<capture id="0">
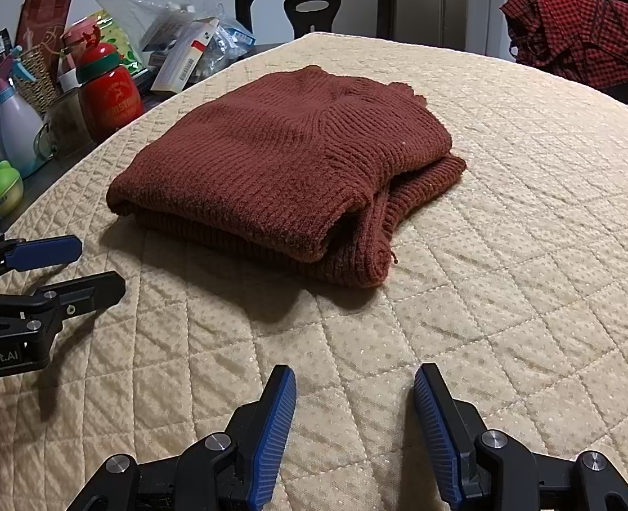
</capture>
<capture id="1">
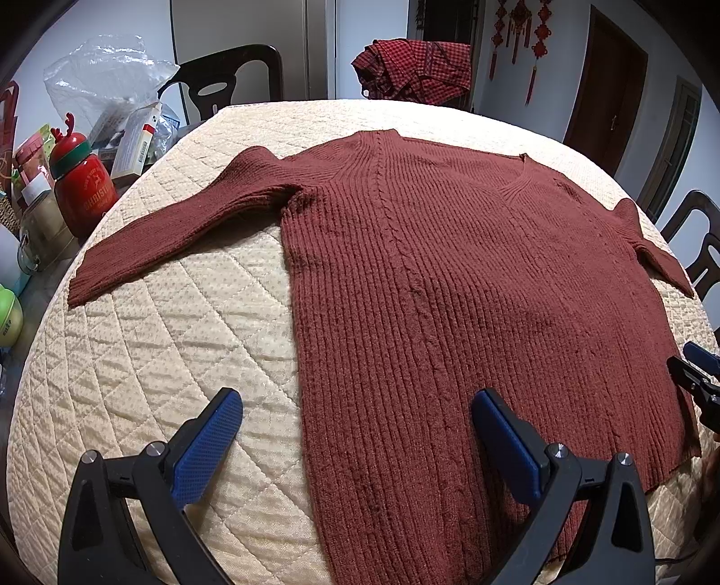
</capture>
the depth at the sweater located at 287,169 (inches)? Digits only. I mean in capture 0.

6

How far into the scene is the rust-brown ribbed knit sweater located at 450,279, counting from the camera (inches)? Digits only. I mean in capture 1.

6

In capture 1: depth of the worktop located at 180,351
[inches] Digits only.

5

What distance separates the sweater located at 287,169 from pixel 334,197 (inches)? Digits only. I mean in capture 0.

1

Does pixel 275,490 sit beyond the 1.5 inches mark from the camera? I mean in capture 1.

yes

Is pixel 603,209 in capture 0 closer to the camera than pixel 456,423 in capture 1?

no

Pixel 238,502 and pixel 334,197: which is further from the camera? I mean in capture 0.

pixel 334,197

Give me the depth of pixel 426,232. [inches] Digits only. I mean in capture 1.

7

